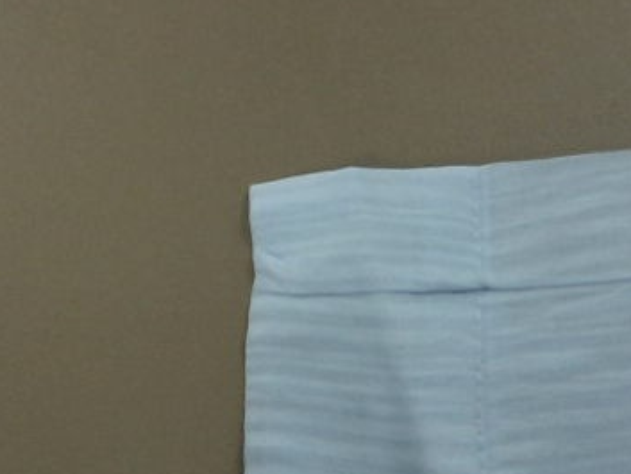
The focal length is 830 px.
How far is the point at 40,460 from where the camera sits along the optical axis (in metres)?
0.170

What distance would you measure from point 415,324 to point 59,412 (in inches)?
3.01

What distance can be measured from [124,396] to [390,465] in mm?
56

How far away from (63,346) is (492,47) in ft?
0.381

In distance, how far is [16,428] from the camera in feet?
0.562

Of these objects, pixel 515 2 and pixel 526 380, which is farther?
pixel 515 2

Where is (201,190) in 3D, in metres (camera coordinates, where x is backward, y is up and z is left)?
(-0.184, 0.010, 0.025)

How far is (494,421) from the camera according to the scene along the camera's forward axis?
171 millimetres

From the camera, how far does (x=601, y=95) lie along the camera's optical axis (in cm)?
19.0

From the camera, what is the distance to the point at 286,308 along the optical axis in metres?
0.177

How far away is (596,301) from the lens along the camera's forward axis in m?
0.178

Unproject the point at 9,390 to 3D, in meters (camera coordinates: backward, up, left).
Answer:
(-0.173, -0.033, 0.065)

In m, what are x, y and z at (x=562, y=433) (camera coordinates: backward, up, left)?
(-0.171, -0.038, -0.048)

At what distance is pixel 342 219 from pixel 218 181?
2.9cm

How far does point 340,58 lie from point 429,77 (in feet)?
0.068

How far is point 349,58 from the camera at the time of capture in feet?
0.627

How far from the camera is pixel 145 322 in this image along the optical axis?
17.7 centimetres

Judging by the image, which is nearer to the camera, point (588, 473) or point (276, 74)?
point (588, 473)

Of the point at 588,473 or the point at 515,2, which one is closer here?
the point at 588,473

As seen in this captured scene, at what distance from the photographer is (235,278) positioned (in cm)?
17.9
